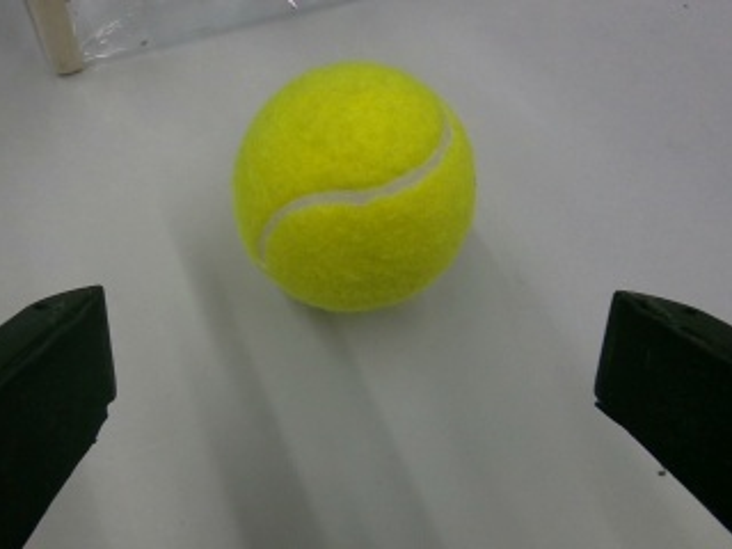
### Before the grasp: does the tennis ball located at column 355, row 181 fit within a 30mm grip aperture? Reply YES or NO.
NO

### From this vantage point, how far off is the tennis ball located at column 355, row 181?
108mm.

